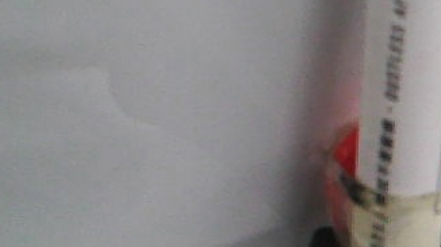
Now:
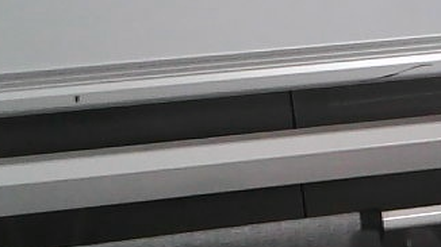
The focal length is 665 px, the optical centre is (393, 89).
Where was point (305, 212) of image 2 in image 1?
out of view
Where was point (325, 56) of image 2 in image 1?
out of view
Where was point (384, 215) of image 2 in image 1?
out of view
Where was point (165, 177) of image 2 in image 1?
out of view
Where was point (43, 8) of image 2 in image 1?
out of view
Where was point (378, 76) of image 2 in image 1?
out of view
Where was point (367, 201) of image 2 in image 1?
out of view
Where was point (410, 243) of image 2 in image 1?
on the gripper
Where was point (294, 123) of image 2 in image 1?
out of view
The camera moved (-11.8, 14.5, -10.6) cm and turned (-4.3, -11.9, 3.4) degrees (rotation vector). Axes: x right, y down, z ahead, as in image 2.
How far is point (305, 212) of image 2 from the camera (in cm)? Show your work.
In image 1: out of view, so can't triangulate
Depth ≈ 34.0 cm
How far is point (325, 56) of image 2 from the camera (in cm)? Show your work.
In image 1: out of view, so can't triangulate
Depth ≈ 28.5 cm
